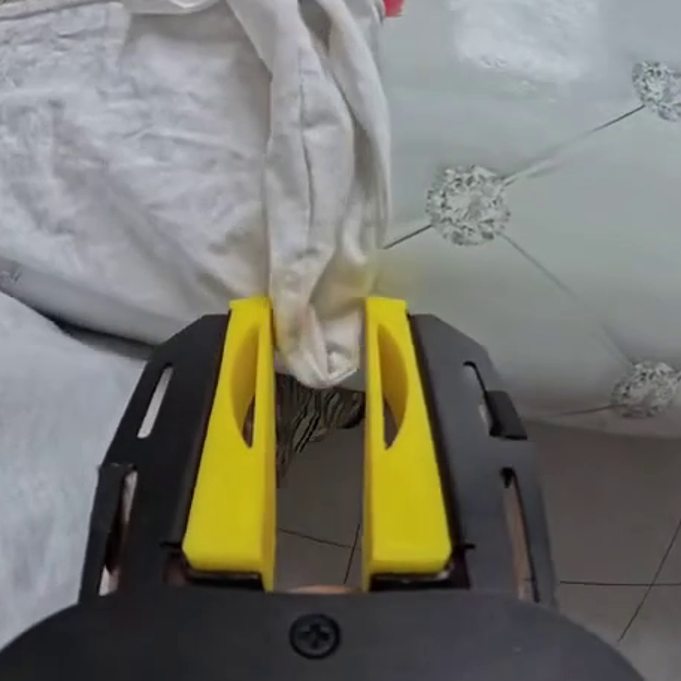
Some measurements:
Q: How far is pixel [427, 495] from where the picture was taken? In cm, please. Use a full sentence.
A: Pixel [427, 495] lies at roughly 7.1 cm from the camera.
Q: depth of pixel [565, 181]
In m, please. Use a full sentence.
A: The estimated depth of pixel [565, 181] from the camera is 0.189 m.
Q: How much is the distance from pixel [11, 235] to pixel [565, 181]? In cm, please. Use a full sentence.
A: Pixel [11, 235] and pixel [565, 181] are 36.7 cm apart.
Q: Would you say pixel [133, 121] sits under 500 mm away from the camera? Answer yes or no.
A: Yes.
